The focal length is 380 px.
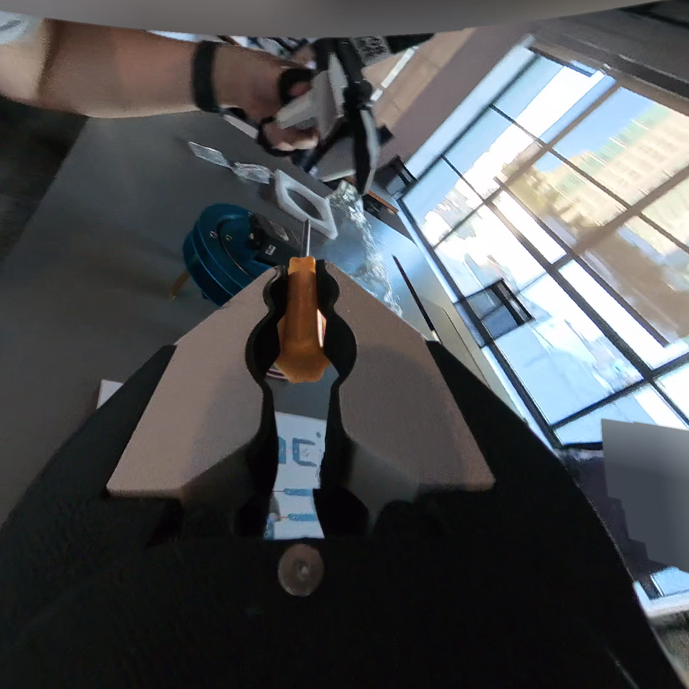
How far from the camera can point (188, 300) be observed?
33.1 cm

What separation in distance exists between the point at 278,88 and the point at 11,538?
0.379 meters

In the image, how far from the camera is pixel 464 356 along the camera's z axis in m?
0.740

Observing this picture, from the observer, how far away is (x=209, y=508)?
6.3 cm

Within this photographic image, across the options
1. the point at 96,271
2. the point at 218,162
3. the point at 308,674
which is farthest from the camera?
the point at 218,162

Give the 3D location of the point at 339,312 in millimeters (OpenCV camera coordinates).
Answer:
(-2, -9, 106)

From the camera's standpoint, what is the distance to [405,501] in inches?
2.61

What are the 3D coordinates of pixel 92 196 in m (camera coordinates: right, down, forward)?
(-0.235, -0.138, 0.321)

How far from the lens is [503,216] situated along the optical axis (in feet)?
14.248

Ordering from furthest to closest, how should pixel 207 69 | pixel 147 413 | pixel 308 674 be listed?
pixel 207 69 > pixel 147 413 > pixel 308 674

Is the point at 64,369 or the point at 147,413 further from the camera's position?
the point at 64,369

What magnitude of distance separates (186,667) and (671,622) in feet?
13.674

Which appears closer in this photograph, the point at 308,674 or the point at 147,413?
the point at 308,674

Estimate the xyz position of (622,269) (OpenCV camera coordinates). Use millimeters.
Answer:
(2319, -663, 3444)

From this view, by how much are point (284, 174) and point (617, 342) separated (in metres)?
3.555

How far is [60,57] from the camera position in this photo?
0.306 metres

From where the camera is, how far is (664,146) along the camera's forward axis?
339.0 centimetres

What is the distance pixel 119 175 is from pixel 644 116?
471.6 cm

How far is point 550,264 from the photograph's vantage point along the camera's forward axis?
12.710 ft

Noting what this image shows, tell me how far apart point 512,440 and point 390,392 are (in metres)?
0.024

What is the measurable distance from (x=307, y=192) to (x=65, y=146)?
2.206 metres

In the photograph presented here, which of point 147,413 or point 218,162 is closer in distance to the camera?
point 147,413

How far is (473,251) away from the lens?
14.881 feet
